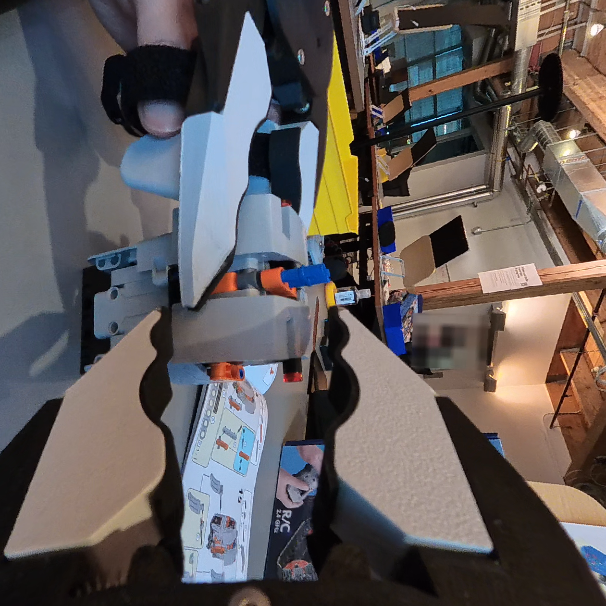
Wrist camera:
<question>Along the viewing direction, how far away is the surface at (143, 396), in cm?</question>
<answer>8.7cm</answer>
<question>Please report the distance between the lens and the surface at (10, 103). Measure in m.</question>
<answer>0.170m</answer>
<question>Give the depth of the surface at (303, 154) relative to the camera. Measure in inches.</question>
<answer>7.7in</answer>
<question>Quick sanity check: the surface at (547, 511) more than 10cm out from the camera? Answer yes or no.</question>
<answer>No</answer>
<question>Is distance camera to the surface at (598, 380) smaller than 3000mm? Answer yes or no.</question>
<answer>No</answer>
